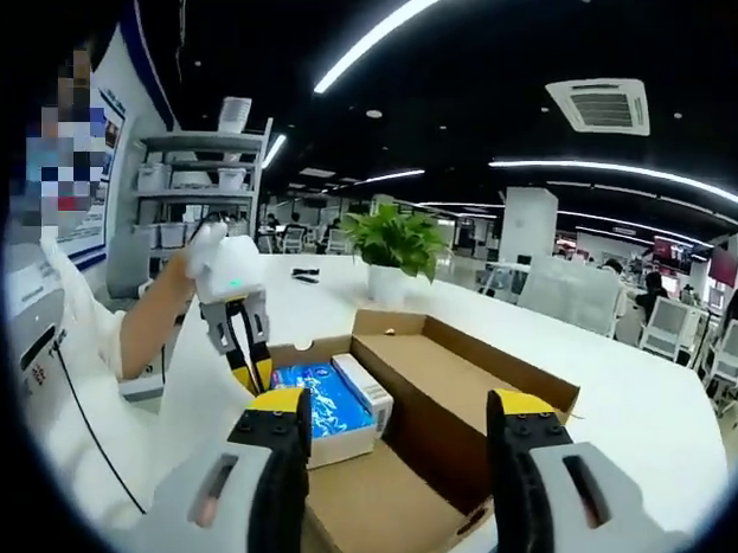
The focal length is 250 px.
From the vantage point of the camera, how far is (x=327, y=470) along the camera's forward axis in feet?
0.679

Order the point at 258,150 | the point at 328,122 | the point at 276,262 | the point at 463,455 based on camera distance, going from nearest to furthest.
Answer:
the point at 463,455 < the point at 276,262 < the point at 258,150 < the point at 328,122

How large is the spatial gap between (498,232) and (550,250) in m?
1.230

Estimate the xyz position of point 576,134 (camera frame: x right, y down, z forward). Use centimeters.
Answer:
(233.6, -167.5, 176.2)

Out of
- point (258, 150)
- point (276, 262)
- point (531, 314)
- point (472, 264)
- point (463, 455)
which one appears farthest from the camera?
point (472, 264)

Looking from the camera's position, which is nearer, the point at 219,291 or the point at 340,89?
the point at 219,291

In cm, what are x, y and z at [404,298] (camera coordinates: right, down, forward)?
(13.4, 8.5, 93.6)

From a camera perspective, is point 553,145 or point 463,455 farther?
point 553,145

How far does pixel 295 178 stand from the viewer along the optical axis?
528.1cm

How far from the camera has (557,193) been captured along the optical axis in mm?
3862

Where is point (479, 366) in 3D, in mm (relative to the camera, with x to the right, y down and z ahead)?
(166, 138, 337)

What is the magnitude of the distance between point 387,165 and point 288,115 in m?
2.367

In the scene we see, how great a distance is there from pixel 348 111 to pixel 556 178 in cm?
372.7

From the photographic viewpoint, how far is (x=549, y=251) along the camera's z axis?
4190mm

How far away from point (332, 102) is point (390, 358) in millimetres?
3395

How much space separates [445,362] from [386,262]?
51.2 centimetres

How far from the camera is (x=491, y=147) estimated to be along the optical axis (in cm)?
301.9

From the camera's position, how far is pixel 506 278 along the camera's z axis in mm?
4069

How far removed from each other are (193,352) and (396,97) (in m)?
3.096

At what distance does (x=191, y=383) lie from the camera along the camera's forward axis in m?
0.303

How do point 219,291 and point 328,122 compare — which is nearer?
point 219,291

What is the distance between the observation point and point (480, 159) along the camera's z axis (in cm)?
355.6

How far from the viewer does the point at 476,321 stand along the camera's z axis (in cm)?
73.3
